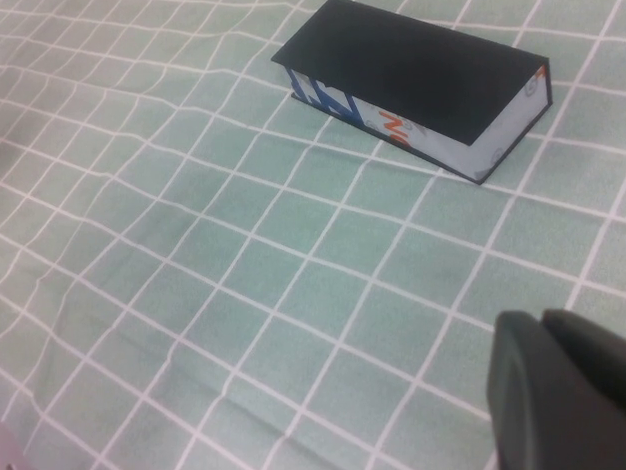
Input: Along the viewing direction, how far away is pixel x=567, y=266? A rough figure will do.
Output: It's about 31 cm away.
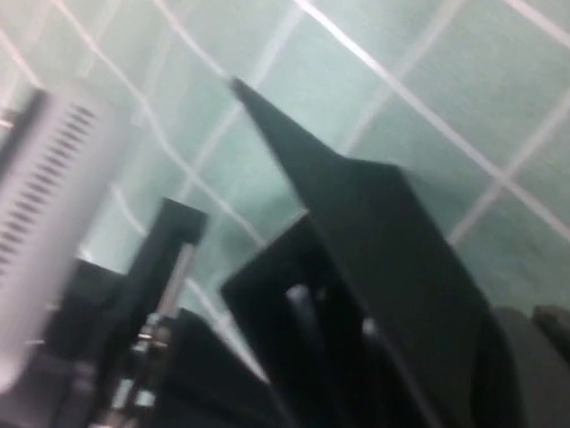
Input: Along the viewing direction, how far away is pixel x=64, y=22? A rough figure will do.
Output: It's about 36 cm away.
